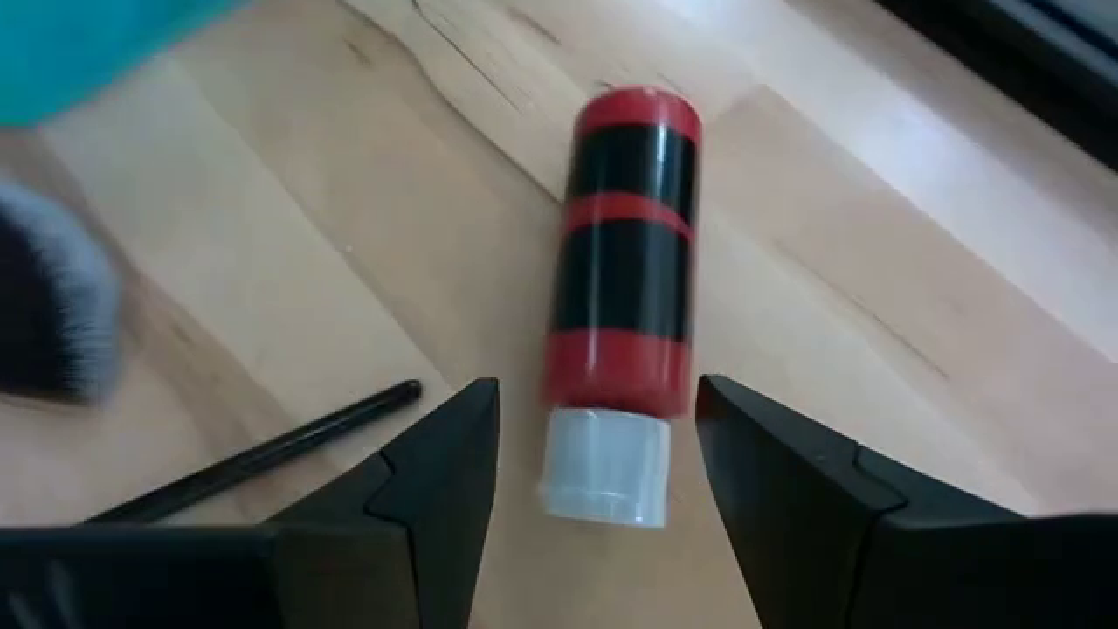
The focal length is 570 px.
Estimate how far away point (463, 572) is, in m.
0.081
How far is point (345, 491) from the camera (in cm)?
6.4
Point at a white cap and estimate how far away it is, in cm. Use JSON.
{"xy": [607, 470], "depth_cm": 11.4}
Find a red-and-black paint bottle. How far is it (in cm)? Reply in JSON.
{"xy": [628, 289], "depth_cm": 12.0}
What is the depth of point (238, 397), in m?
0.145
